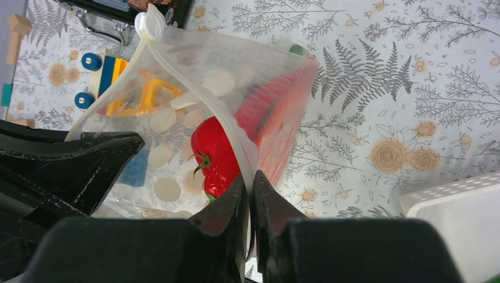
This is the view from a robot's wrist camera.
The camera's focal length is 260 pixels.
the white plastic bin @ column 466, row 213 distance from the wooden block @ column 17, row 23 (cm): 82
